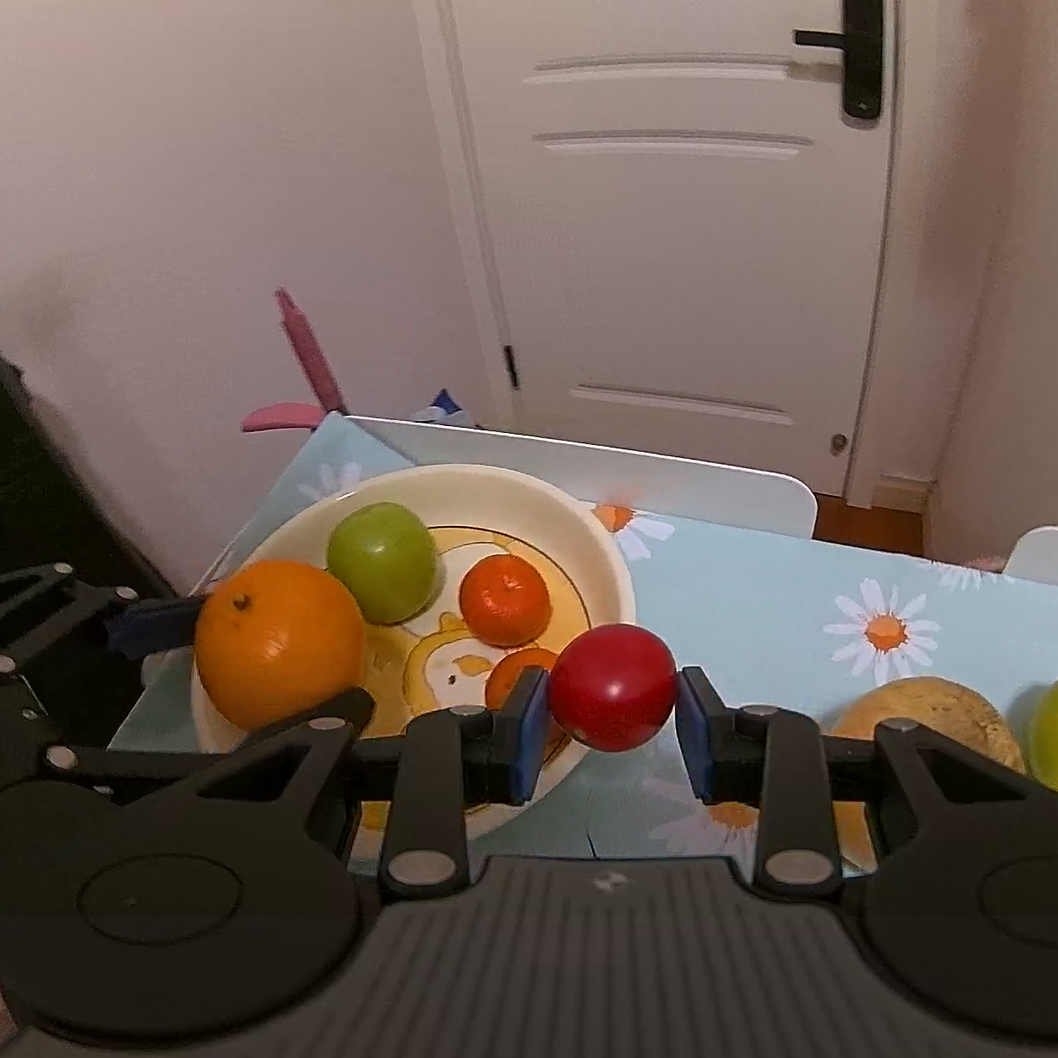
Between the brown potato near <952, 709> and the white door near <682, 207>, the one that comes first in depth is the brown potato.
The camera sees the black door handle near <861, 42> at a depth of 70.8 centimetres.
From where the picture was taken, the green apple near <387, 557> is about 26.9 centimetres away.
